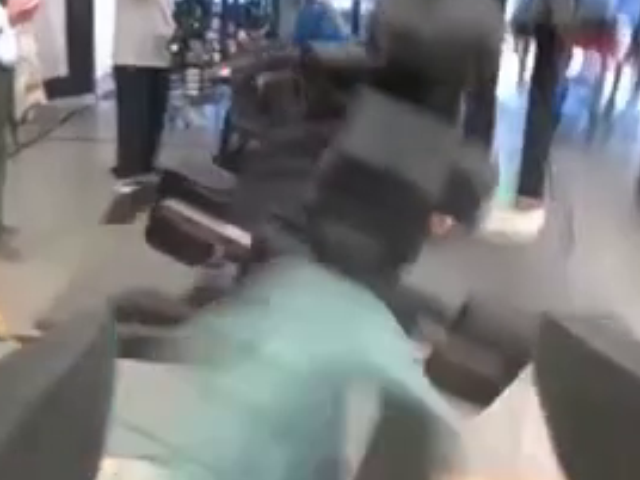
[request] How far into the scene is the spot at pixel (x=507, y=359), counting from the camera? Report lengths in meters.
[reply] I'd say 0.367 m.
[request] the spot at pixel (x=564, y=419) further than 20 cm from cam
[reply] nope
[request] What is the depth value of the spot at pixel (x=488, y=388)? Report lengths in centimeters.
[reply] That's 37.4 cm.
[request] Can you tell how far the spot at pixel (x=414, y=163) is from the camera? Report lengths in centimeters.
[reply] Maybe 33.3 cm.
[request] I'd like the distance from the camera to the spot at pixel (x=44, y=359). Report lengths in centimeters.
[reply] I'd estimate 8.4 cm.
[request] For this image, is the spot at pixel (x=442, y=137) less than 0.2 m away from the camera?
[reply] nope
